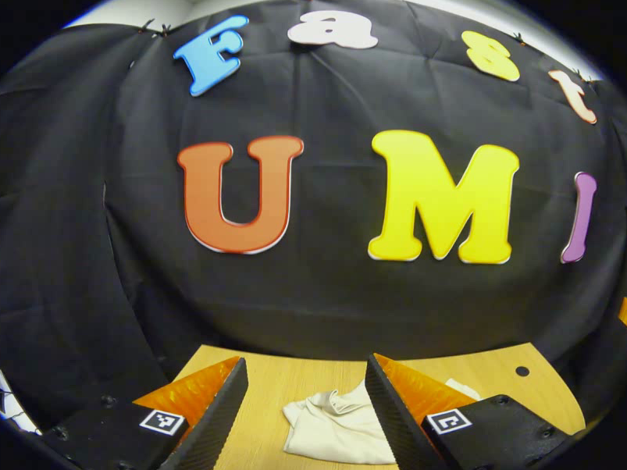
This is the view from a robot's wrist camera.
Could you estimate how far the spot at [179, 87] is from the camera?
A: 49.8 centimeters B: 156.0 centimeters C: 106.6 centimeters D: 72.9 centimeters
A
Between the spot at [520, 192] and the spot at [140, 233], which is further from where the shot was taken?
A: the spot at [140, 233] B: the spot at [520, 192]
A
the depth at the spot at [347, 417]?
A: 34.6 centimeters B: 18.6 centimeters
A
